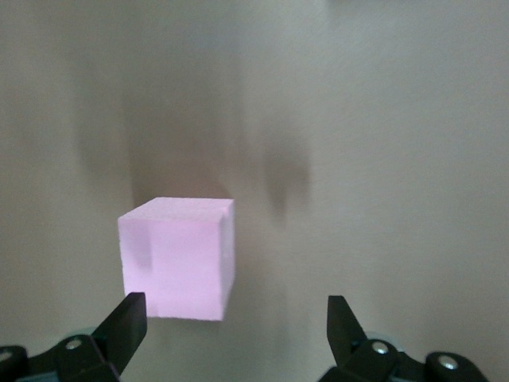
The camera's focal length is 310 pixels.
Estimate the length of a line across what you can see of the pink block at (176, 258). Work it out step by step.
Actual span ≈ 7.8 cm
Edge pixels: (176, 198), (176, 317)
Span in the image = 317 - 198 = 119 px
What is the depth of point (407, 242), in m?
0.23
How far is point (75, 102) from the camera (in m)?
0.22
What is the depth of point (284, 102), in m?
0.21
